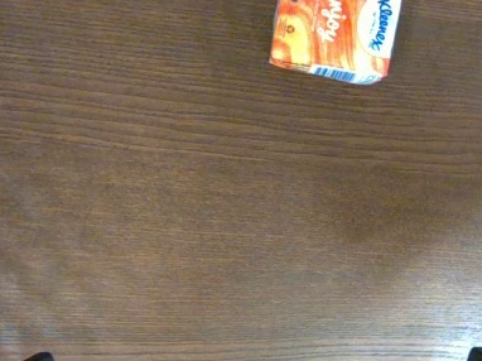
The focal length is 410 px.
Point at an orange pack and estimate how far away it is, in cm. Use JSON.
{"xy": [335, 33], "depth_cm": 24.9}
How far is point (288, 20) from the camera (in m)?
0.25
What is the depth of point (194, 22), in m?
0.27
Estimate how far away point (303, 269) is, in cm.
29.9
